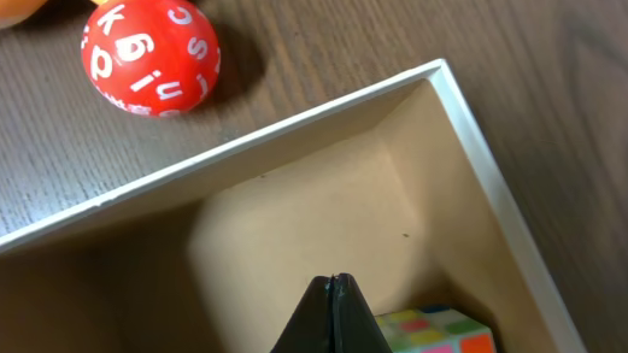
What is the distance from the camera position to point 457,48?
0.822 feet

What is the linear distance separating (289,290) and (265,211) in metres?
0.047

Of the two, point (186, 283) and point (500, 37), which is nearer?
point (186, 283)

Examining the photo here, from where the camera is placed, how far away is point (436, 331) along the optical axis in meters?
0.186

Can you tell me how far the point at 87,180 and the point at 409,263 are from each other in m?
0.191

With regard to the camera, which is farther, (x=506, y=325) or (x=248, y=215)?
(x=248, y=215)

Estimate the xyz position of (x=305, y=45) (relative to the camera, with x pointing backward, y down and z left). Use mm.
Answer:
(-243, -82, 5)

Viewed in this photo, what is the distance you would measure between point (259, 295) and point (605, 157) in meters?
0.241

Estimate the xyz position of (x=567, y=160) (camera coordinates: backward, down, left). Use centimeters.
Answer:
(-24.9, -1.0, -16.7)

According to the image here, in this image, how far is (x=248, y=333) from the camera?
222 mm

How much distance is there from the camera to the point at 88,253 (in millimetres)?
215

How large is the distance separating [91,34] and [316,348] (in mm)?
183

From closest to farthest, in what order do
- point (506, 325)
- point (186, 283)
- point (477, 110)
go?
point (506, 325) → point (186, 283) → point (477, 110)

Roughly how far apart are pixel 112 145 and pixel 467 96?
0.218 metres

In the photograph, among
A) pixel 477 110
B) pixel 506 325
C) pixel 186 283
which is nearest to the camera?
pixel 506 325

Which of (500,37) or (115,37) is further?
(500,37)

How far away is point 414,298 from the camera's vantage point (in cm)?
23.0

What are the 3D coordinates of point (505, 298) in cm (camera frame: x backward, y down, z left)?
(-16.1, 5.1, -8.0)

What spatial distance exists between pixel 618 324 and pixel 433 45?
0.214 m

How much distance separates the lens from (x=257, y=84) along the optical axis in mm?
238

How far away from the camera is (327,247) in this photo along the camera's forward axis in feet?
0.753

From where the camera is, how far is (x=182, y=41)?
185 mm

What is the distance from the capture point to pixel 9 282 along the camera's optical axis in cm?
14.9
